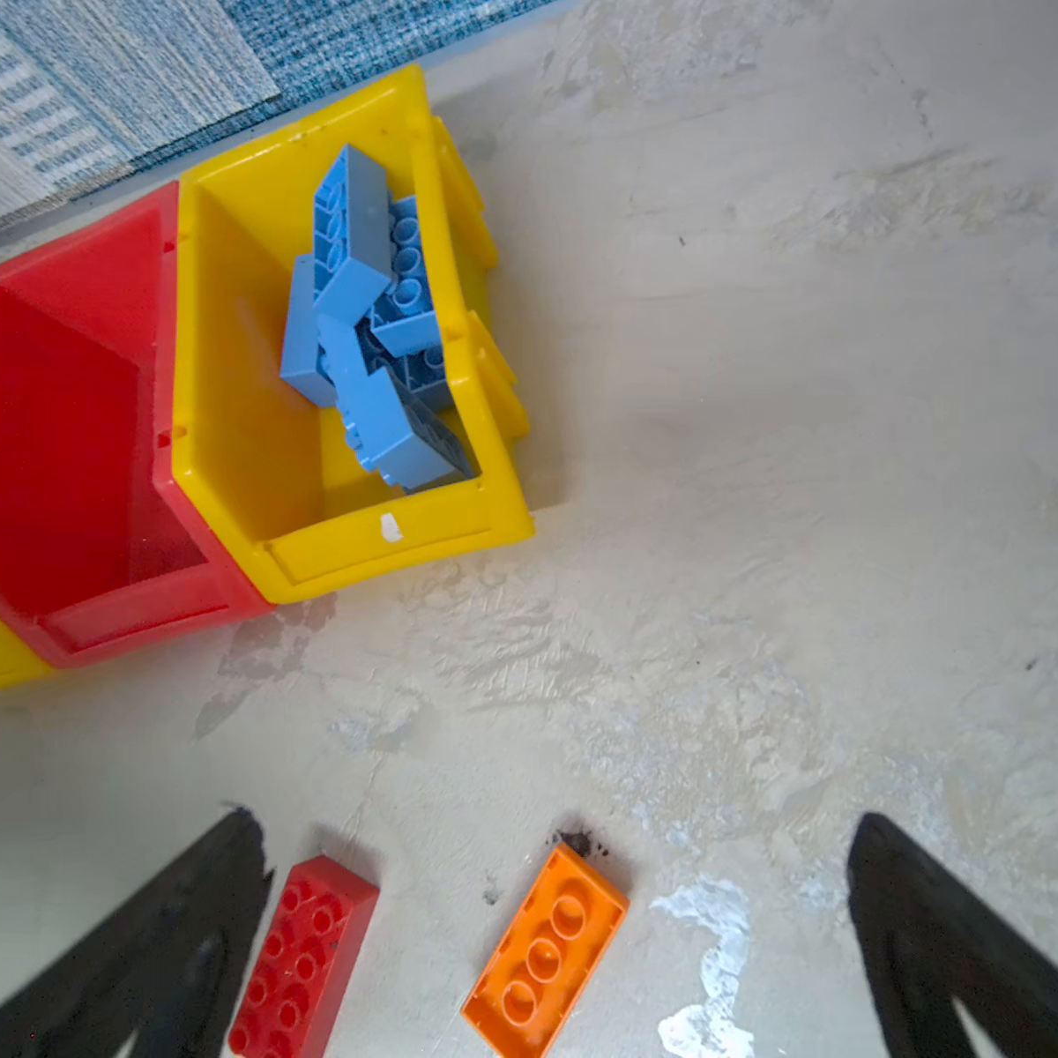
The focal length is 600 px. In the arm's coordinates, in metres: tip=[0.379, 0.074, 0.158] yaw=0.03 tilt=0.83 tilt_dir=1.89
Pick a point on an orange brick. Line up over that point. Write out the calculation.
Orange brick: pixel (575, 909)
Spot straight below the gripper: (670, 791)
Gap right in the picture ≈ -0.036 m
Gap up in the picture ≈ -0.038 m
Picture right, in the arm's axes = (cos(yaw), sin(yaw)) = (cos(0.03), sin(0.03)) = (1.000, 0.030)
Picture up, in the arm's axes = (-sin(yaw), cos(yaw)) = (-0.030, 1.000)
Move = gap right · picture right + gap up · picture up = -0.036 · (1.000, 0.030) + (-0.038) · (-0.030, 1.000) = (-0.035, -0.039) m
New position = tip + move = (0.379, 0.074) + (-0.035, -0.039) = (0.344, 0.035) m
Length of the move = √((-0.035)² + (-0.039)²) = 0.052 m
Lined up already (within 0.02 m)? 0.052 ≥ 0.02, so no
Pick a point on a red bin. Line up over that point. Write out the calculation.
Red bin: pixel (81, 545)
Spot straight below the gripper: (670, 791)
Gap right in the picture ≈ -0.284 m
Gap up in the picture ≈ 0.101 m
Picture right, in the arm's axes = (cos(yaw), sin(yaw)) = (cos(0.03), sin(0.03)) = (1.000, 0.030)
Picture up, in the arm's axes = (-sin(yaw), cos(yaw)) = (-0.030, 1.000)
Move = gap right · picture right + gap up · picture up = -0.284 · (1.000, 0.030) + 0.101 · (-0.030, 1.000) = (-0.287, 0.092) m
New position = tip + move = (0.379, 0.074) + (-0.287, 0.092) = (0.092, 0.166) m
Length of the move = √((-0.287)² + 0.092²) = 0.301 m
Lined up already (within 0.02 m)? 0.301 ≥ 0.02, so no
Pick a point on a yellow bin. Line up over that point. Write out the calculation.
Yellow bin: pixel (245, 214)
Spot straight below the gripper: (670, 791)
Gap right in the picture ≈ -0.177 m
Gap up in the picture ≈ 0.233 m
Picture right, in the arm's axes = (cos(yaw), sin(yaw)) = (cos(0.03), sin(0.03)) = (1.000, 0.030)
Picture up, in the arm's axes = (-sin(yaw), cos(yaw)) = (-0.030, 1.000)
Move = gap right · picture right + gap up · picture up = -0.177 · (1.000, 0.030) + 0.233 · (-0.030, 1.000) = (-0.184, 0.228) m
New position = tip + move = (0.379, 0.074) + (-0.184, 0.228) = (0.195, 0.302) m
Length of the move = √((-0.184)² + 0.228²) = 0.293 m
Lined up already (within 0.02 m)? 0.293 ≥ 0.02, so no
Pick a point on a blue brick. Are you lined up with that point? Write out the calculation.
Blue brick: pixel (351, 204)
Spot straight below the gripper: (670, 791)
Gap right in the picture ≈ -0.109 m
Gap up in the picture ≈ 0.211 m
Picture right, in the arm's axes = (cos(yaw), sin(yaw)) = (cos(0.03), sin(0.03)) = (1.000, 0.030)
Picture up, in the arm's axes = (-sin(yaw), cos(yaw)) = (-0.030, 1.000)
Move = gap right · picture right + gap up · picture up = -0.109 · (1.000, 0.030) + 0.211 · (-0.030, 1.000) = (-0.115, 0.208) m
New position = tip + move = (0.379, 0.074) + (-0.115, 0.208) = (0.264, 0.282) m
Length of the move = √((-0.115)² + 0.208²) = 0.238 m
Lined up (within 0.02 m)? 0.238 ≥ 0.02, so no
